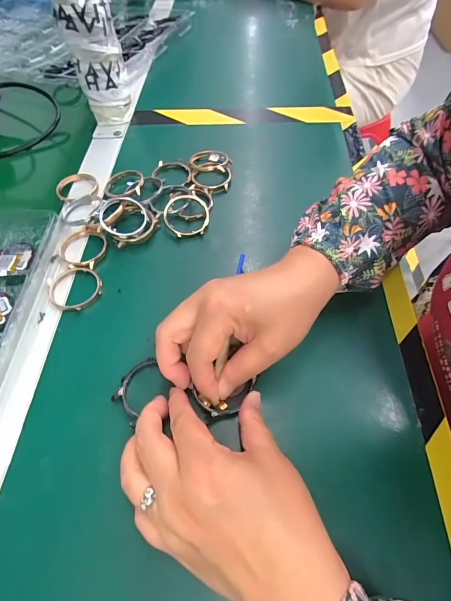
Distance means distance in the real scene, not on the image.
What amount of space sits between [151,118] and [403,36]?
0.820 m

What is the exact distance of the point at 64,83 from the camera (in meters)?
0.539

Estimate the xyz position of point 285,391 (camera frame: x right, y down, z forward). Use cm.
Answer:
(4.9, 7.5, 29.5)

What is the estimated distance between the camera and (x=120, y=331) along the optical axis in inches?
12.00

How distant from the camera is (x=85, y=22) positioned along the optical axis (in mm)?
383

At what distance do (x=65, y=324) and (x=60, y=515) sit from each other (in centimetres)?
14.3

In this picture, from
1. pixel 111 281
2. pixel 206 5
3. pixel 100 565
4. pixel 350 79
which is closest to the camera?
pixel 100 565

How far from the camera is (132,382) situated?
27.2 cm

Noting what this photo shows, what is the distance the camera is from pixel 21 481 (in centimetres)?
24.1

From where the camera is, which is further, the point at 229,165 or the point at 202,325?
the point at 229,165

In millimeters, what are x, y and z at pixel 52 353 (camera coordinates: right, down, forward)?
(-142, 44, 293)

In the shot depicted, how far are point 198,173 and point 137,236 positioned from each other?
118mm

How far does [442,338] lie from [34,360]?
0.315m

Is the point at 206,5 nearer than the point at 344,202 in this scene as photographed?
No

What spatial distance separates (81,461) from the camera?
0.249 metres

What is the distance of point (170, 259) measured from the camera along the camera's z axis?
34.7cm

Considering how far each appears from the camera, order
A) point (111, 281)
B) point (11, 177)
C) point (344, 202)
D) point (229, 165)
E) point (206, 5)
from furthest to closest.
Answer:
point (206, 5) > point (11, 177) > point (229, 165) > point (111, 281) > point (344, 202)

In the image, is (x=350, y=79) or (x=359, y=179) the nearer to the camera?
(x=359, y=179)

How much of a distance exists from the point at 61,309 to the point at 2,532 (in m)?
0.161

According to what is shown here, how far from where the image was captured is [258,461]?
0.669 feet

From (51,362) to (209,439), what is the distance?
0.160m

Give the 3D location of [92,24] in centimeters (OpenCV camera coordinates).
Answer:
(-14.8, -30.7, 38.6)

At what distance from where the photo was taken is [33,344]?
0.969 feet
